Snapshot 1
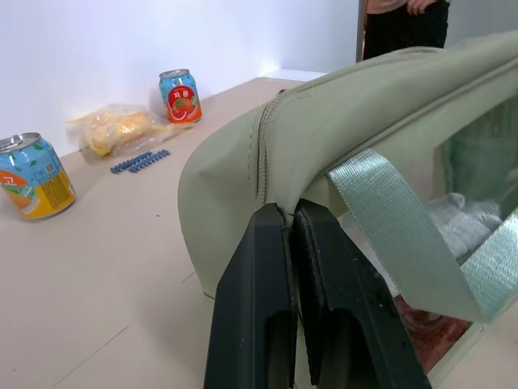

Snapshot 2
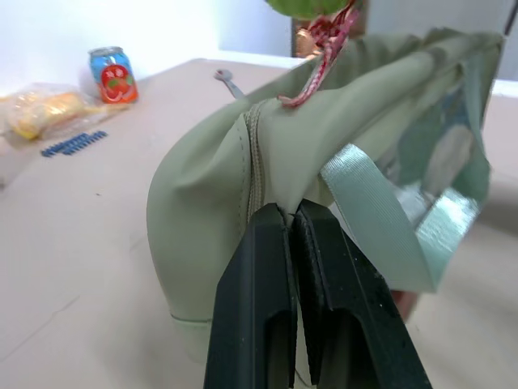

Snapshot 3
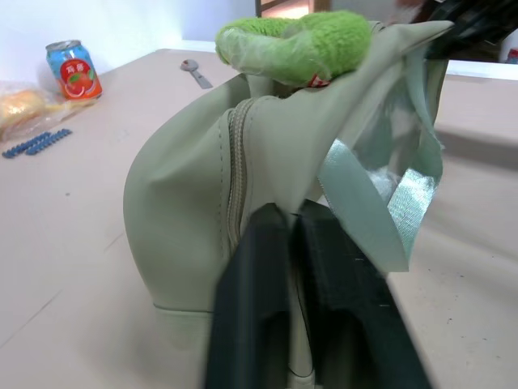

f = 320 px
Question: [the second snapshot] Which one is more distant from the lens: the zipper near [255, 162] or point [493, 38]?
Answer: Point [493, 38].

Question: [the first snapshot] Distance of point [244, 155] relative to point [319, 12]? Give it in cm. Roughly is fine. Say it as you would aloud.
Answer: Ninety-seven centimetres.

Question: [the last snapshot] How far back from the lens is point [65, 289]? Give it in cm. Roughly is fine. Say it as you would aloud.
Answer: Twenty-three centimetres.

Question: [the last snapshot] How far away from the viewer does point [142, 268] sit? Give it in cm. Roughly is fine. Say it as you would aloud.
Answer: Thirteen centimetres.

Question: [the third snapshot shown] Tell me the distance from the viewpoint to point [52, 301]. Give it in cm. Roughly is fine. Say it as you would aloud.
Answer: Twenty-three centimetres.

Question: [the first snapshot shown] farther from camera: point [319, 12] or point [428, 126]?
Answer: Point [319, 12].

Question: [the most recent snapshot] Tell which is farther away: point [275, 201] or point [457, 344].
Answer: Point [457, 344].

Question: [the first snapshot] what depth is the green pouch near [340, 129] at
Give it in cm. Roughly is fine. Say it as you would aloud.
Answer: Ten centimetres.

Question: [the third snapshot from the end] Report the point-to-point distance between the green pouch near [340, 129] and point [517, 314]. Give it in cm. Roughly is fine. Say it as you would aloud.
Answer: Twenty centimetres.

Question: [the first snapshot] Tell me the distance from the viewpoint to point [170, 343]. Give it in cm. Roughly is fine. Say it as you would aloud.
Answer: Twenty-one centimetres.

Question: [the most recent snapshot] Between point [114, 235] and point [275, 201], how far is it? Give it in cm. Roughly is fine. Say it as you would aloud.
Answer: Twenty-two centimetres.

